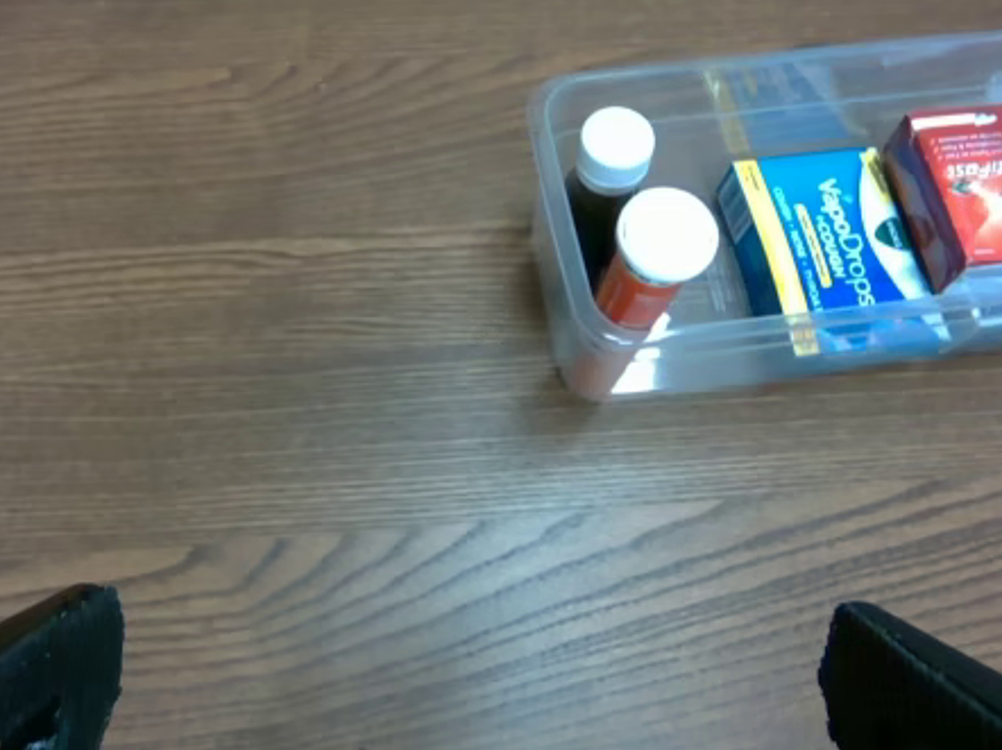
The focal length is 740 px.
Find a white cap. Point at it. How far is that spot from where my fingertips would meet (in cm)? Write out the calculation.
Where the fingertips would meet: pixel (462, 627), depth ≈ 9.5 cm
White cap: pixel (615, 141), depth ≈ 29.0 cm
Ahead = object depth - fingertip depth = 29.0 - 9.5 = 19.5 cm
Right of the fingertips ≈ 5.8 cm
Down from the fingertips ≈ -12.3 cm
Straight-line distance = sqrt(ahead^2 + right^2 + down^2) = sqrt(19.5^2 + 5.8^2 + (-12.3)^2) = 23.8 cm
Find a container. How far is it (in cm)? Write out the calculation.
Location: (735, 107)
Edges: (852, 46), (885, 362)
Apparent span = sqrt((885 - 852)^2 + (362 - 46)^2) = 318 px
Actual span ≈ 15.1 cm
Distance from the camera = focal length * actual span / apparent span = 740 * 15.1 / 318 = 35.1 cm
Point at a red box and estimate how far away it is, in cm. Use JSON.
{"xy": [998, 205], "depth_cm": 33.8}
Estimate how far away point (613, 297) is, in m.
0.279
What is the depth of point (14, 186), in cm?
40.5
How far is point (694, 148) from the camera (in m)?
0.373
